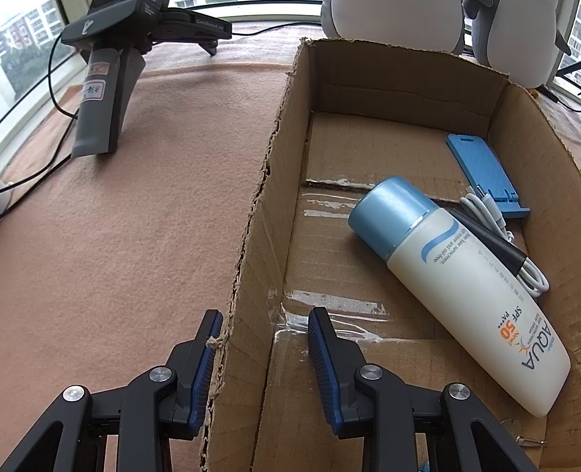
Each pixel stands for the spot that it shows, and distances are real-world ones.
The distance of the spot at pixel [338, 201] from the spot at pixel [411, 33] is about 247 millimeters.
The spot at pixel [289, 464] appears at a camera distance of 96 millimeters.
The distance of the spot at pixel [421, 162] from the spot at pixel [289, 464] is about 191 millimeters.
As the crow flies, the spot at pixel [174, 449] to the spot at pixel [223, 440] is 64 millimeters.
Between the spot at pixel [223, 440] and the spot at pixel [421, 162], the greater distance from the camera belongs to the spot at pixel [421, 162].
